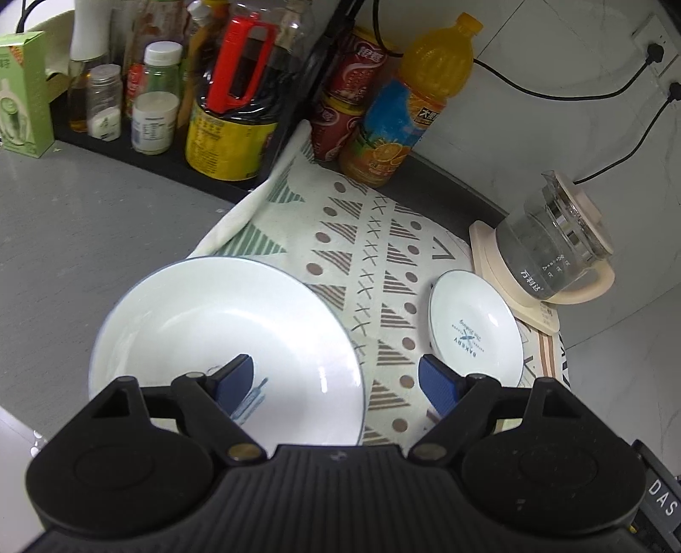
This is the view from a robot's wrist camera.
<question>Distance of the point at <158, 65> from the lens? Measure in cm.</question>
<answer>21.6 cm.</answer>
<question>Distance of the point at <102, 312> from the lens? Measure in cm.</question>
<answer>21.6 cm.</answer>
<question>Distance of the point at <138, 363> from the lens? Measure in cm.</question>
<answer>19.6 cm.</answer>
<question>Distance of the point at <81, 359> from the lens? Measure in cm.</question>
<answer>18.9 cm.</answer>
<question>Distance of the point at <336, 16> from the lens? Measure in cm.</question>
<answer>18.9 cm.</answer>
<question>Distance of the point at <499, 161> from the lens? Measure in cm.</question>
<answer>44.6 cm.</answer>
